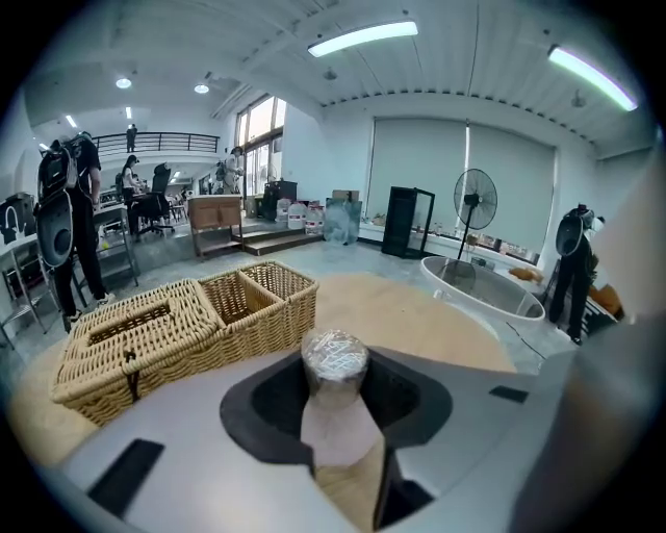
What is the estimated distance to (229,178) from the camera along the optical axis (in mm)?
2578

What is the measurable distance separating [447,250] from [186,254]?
13.358ft

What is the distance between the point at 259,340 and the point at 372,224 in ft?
10.503

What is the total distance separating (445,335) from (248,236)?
2.384 metres

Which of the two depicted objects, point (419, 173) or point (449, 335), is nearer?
point (449, 335)

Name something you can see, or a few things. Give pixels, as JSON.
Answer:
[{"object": "small container", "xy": [333, 363]}]

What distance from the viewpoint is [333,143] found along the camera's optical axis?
295.3 cm

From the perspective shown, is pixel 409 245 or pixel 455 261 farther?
pixel 409 245

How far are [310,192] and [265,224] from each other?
1.537m

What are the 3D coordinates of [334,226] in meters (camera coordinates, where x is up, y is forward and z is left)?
(0.823, 2.944, -0.020)

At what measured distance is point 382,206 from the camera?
298.8 centimetres

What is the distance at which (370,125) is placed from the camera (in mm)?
2480

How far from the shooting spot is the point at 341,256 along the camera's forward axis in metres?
2.220

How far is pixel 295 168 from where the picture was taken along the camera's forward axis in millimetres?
3625

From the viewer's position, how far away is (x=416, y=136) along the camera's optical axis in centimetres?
222.6

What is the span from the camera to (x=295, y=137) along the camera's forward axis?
334.9 centimetres

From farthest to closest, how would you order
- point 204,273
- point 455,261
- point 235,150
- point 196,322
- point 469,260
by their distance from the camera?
point 235,150 → point 469,260 → point 204,273 → point 455,261 → point 196,322

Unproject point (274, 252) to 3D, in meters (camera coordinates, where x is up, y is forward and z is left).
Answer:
(0.238, 2.134, 0.838)
